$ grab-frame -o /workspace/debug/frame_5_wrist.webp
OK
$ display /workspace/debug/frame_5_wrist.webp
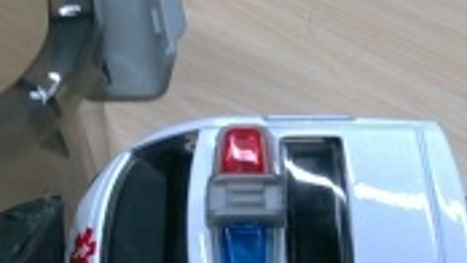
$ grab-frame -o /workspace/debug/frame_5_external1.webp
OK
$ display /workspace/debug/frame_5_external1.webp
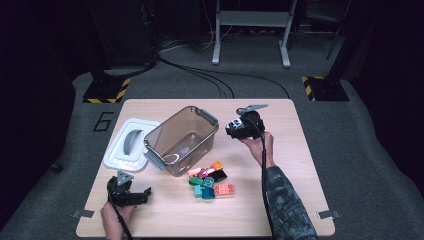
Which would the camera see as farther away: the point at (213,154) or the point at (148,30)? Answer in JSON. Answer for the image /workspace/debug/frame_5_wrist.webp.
{"answer": "point at (148,30)"}
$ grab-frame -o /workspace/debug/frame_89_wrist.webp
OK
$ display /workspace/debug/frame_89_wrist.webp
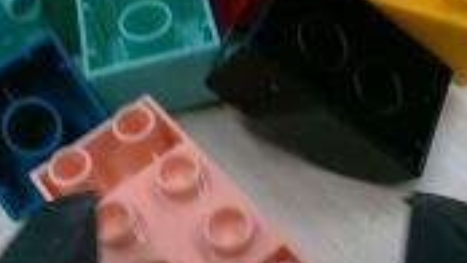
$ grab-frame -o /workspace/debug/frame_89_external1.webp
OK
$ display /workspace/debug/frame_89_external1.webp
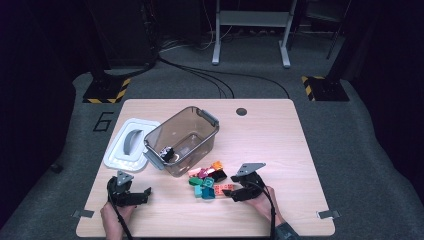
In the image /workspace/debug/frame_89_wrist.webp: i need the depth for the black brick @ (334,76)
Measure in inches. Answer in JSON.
{"answer_in": 5}
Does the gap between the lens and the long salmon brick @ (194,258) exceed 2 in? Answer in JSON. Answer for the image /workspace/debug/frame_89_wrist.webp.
{"answer": true}
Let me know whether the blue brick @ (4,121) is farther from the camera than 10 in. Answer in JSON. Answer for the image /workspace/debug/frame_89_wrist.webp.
{"answer": false}
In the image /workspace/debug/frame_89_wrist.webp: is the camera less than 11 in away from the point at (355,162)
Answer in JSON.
{"answer": true}
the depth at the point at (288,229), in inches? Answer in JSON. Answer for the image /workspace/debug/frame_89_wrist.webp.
{"answer_in": 5}
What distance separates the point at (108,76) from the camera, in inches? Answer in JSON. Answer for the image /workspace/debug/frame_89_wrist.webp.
{"answer_in": 5}
